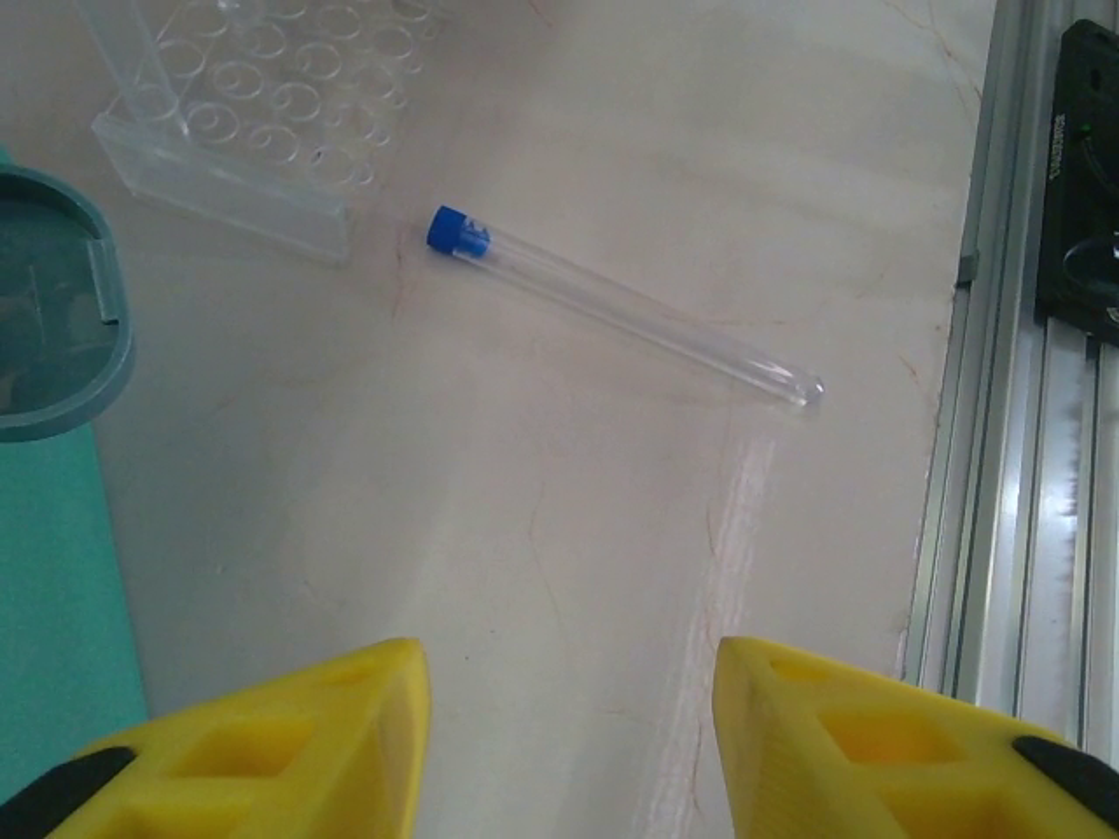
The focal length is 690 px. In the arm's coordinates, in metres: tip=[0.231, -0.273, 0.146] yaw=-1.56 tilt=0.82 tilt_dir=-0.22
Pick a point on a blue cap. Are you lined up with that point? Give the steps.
Blue cap: at (457, 235)
Spot straight below the gripper: (476, 670)
Error right in the picture ~ -0.013 m
Error up in the picture ~ 0.147 m
Picture right, in the arm's axes = (cos(yaw), sin(yaw)) = (cos(-1.56), sin(-1.56)) = (0.011, -1.000)
Picture up, in the arm's axes = (-sin(yaw), cos(yaw)) = (1.000, 0.011)
Move = error right * picture right + error up * picture up = -0.013 * (0.011, -1.000) + 0.147 * (1.000, 0.011) = (0.147, 0.015) m
New position = tip + move = (0.231, -0.273) + (0.147, 0.015) = (0.378, -0.258) m
Length of the move = sqrt(0.147**2 + 0.015**2) = 0.148 m
Lined up (within 0.02 m)? 0.148 >= 0.02, so no
